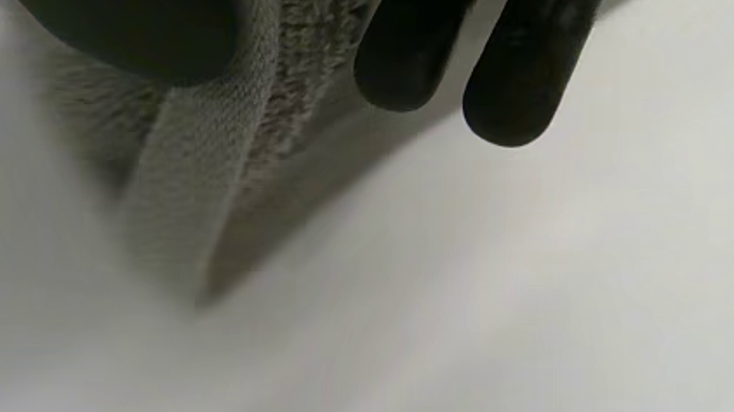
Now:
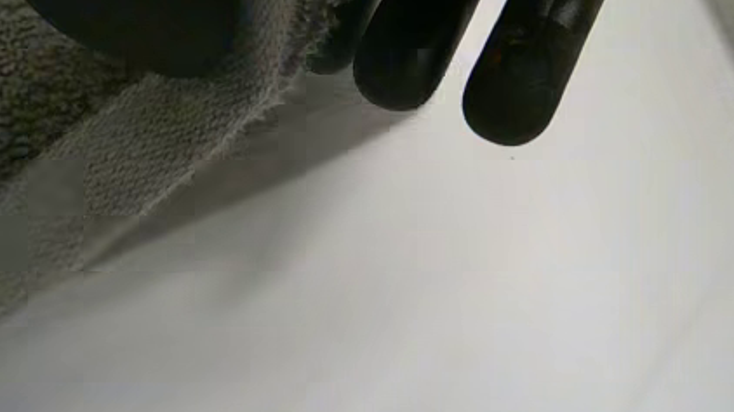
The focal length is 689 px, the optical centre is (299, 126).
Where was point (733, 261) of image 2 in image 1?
out of view
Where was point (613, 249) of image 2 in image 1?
out of view
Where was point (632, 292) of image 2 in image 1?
out of view
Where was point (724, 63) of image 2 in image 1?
out of view
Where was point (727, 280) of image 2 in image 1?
out of view
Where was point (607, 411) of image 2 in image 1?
out of view
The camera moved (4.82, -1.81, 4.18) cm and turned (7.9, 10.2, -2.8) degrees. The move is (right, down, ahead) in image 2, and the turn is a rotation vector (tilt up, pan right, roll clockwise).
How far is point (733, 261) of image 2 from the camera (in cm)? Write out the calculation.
Same point in image 1: out of view, so can't triangulate
Estimated depth: about 46.0 cm
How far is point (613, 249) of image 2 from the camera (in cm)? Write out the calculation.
Same point in image 1: out of view, so can't triangulate
Estimated depth: about 37.5 cm
